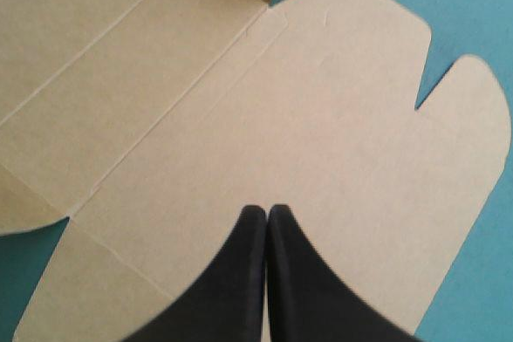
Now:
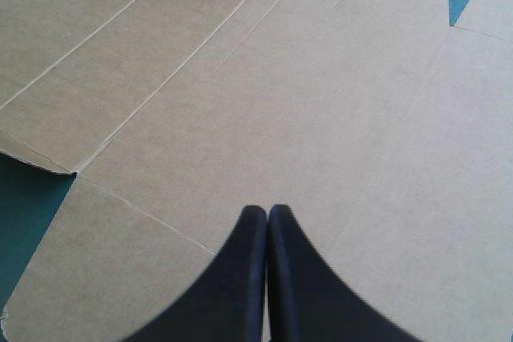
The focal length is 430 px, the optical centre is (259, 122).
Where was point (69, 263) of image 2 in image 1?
[63, 305]
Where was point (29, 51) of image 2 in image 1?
[16, 62]
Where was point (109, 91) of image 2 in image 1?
[99, 128]
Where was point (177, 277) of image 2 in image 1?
hidden
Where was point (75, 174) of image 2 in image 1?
[68, 218]
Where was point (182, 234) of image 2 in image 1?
[158, 290]
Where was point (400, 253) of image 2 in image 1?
hidden
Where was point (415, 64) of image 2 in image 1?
[375, 146]
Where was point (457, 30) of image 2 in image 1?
[419, 115]
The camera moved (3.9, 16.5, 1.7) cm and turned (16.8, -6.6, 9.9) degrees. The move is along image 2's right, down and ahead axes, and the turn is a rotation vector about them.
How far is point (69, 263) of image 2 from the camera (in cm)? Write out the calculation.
In image 1: (63, 305)
Lens distortion: small
With the camera's turn undone = (63, 305) rotated by (-16.8, 6.6, -9.9) degrees = (138, 501)
Disparity in y = 501 - 263 = 238 px
Pixels from centre = 501 - 122 = 379 px
Depth = (focal length · move down - pixels from centre · move ahead) / disparity = (430 · 16.5 - 379 · 1.7) / 238 = (7095 - 644.3) / 238 = 6450.7 / 238 = 27.1 cm
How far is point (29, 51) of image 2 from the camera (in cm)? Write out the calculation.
In image 1: (16, 62)
Lens distortion: small
With the camera's turn undone = (16, 62) rotated by (-16.8, 6.6, -9.9) degrees = (79, 225)
Disparity in y = 225 - 51 = 174 px
Pixels from centre = 225 - 122 = 103 px
Depth = (focal length · move down - pixels from centre · move ahead) / disparity = (430 · 16.5 - 103 · 1.7) / 174 = (7095 - 175.1) / 174 = 6919.9 / 174 = 39.8 cm
